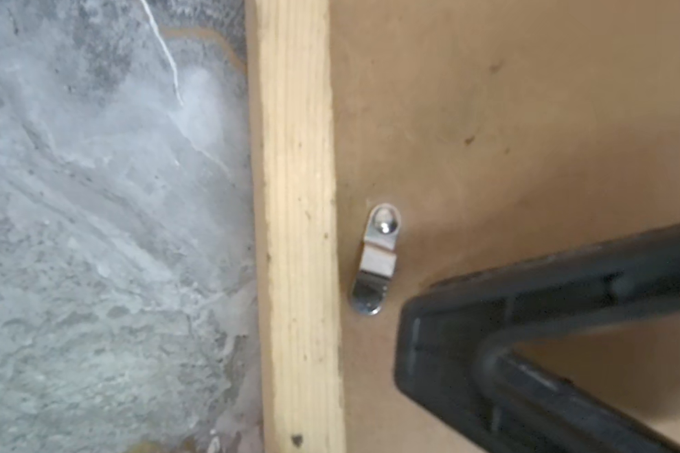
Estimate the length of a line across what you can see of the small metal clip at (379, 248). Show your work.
Actual span ≈ 2.4 cm
Edge pixels: (365, 314), (389, 204)
Span in pixels = √((389 − 365)² + (314 − 204)²) = 113 px
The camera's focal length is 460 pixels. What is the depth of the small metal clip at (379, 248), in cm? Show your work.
Distance = focal length × actual span ÷ span in pixels = 460 × 2.4 ÷ 113 = 9.8 cm
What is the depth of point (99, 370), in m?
0.10
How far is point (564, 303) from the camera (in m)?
0.07
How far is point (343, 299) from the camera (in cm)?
10.4
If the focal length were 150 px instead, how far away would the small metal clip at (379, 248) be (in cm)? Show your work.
Distance = focal length × actual span ÷ span in pixels = 150 × 2.4 ÷ 113 = 3.2 cm
